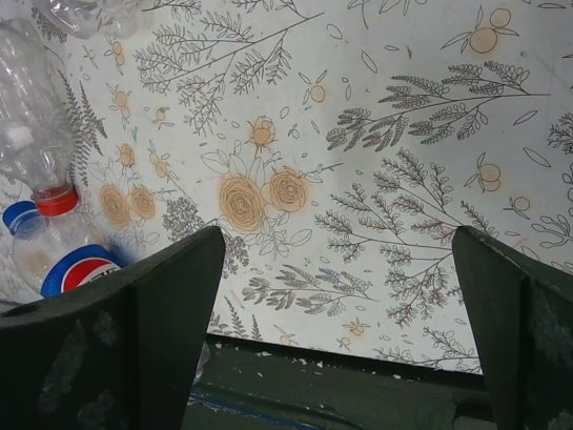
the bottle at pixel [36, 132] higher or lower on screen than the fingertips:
higher
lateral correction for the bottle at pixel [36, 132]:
left
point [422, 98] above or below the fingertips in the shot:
above
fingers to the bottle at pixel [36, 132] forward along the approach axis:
15.6 cm
